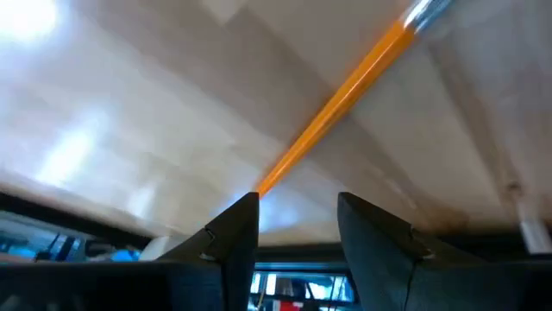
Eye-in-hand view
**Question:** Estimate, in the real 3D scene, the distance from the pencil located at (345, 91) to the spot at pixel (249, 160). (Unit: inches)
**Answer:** 2.9

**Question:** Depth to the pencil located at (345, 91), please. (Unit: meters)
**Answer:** 0.105

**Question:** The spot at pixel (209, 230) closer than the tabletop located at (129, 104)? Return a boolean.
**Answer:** True

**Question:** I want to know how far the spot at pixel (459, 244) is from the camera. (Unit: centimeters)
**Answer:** 20.6

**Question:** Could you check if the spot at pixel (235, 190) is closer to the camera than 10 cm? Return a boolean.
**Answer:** False

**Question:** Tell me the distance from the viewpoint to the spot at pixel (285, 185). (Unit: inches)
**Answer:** 7.1

